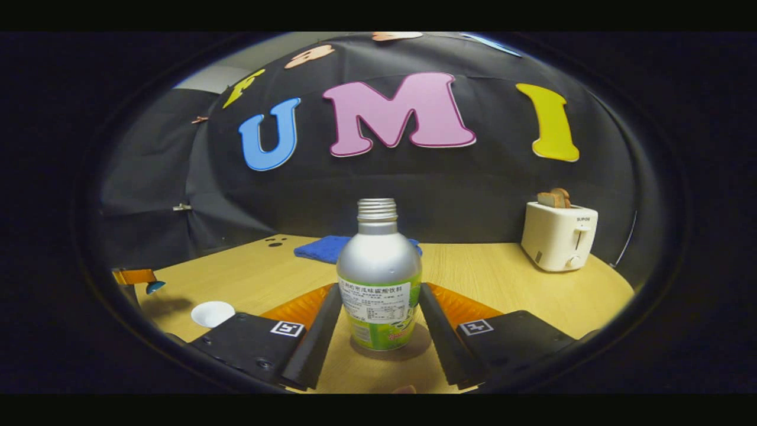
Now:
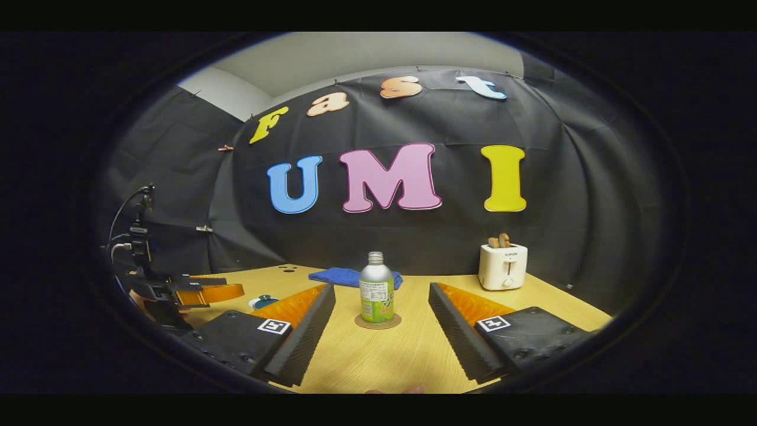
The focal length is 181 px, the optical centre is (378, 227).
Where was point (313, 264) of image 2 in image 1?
[306, 232]
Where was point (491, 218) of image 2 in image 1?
[540, 167]
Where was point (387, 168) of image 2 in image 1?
[389, 97]
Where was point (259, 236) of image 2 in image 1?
[241, 206]
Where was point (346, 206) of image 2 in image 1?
[335, 148]
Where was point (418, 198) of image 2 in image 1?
[440, 132]
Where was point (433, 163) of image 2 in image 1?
[456, 92]
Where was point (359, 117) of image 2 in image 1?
[347, 57]
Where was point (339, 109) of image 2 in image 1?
[322, 56]
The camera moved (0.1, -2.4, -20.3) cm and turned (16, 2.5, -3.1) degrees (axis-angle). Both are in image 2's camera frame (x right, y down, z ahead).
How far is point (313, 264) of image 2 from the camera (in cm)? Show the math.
In image 1: (306, 232)
Lens distortion: too large to triangulate
Depth by eye ~ 76.0 cm
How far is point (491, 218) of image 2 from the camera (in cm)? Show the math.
In image 1: (540, 167)
Lens distortion: too large to triangulate
Depth by eye ~ 53.2 cm
